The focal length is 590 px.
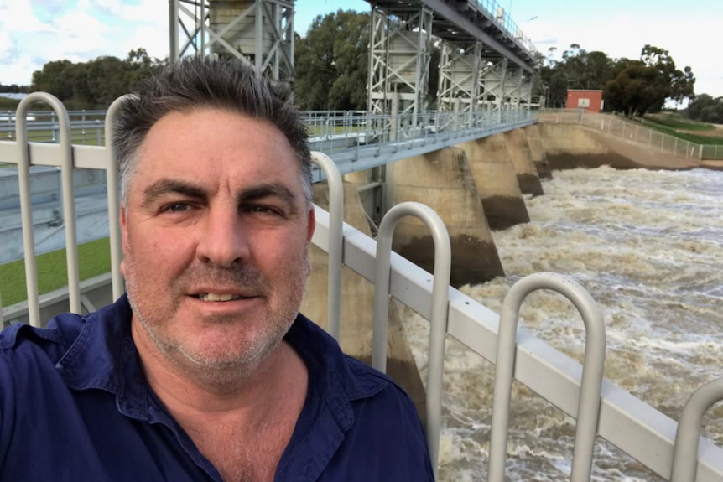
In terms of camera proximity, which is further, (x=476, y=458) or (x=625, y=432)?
(x=476, y=458)

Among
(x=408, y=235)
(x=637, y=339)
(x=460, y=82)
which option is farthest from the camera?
(x=460, y=82)

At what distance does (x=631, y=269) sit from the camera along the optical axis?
663 inches

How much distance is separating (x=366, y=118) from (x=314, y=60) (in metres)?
35.8

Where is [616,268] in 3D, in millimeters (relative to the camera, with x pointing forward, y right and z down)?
(16969, 7328, 797)

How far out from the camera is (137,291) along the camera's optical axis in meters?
1.26

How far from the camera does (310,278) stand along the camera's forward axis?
5949 mm

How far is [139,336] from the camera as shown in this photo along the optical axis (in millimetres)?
1376

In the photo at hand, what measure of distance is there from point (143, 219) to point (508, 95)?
4405 cm

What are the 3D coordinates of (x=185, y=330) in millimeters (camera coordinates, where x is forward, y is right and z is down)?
(1244, -371, 189)

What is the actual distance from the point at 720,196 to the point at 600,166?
37.9ft

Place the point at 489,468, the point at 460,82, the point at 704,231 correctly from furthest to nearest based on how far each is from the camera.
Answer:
1. the point at 460,82
2. the point at 704,231
3. the point at 489,468

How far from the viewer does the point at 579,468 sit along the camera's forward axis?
58.4 inches

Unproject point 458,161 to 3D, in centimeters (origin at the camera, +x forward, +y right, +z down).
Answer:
(1777, 292, -240)

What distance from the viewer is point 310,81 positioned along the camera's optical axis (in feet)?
152

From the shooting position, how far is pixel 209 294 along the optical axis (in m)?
1.23

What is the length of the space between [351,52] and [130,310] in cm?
4368

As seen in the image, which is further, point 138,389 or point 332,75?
point 332,75

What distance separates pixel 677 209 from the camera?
86.5ft

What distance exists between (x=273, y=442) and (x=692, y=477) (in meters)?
0.94

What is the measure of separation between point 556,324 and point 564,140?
3351 centimetres

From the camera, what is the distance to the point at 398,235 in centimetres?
1622

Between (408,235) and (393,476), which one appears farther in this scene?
(408,235)
